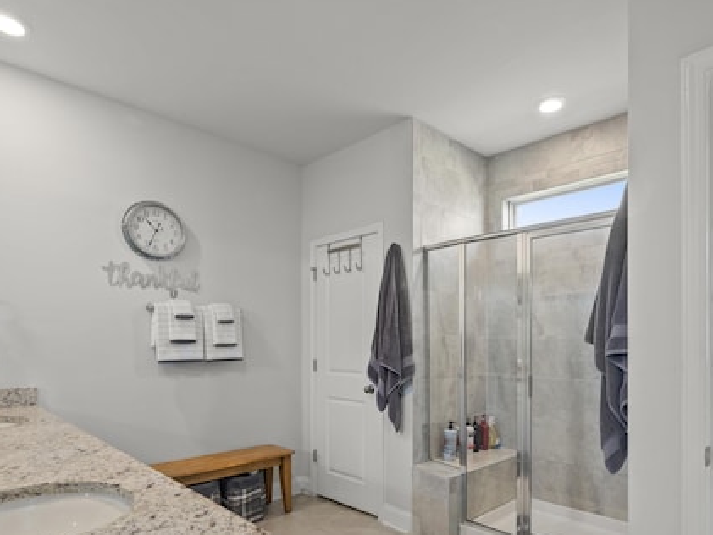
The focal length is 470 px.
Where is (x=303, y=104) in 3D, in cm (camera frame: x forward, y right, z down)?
(304, -32, -102)

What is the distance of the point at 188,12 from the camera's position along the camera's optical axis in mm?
2252

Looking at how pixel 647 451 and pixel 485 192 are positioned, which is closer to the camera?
pixel 647 451

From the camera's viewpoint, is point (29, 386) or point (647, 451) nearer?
point (647, 451)

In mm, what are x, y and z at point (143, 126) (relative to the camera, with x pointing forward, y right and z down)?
(3203, -1374, -909)

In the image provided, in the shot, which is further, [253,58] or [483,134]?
[483,134]

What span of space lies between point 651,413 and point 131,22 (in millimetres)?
2756

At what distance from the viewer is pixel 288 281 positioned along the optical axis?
12.6 feet

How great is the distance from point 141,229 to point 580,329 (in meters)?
2.85

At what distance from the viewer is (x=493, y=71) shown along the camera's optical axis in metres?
2.61

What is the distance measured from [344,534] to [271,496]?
66 centimetres

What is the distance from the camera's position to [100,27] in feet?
7.85

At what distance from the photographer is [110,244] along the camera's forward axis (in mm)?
3007

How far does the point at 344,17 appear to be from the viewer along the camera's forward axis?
2.24 m

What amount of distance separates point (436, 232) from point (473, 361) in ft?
3.03

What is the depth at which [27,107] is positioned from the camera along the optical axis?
279 centimetres

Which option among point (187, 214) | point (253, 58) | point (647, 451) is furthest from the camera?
point (187, 214)

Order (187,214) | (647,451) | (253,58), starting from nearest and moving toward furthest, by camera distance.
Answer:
(647,451), (253,58), (187,214)

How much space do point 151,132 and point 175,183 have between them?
344mm

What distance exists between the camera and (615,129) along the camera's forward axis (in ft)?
9.91

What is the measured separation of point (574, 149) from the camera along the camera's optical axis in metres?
3.23

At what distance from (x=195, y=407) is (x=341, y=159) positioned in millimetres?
2098

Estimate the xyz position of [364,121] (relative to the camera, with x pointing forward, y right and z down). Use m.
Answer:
(3.24, 0.07, -0.99)
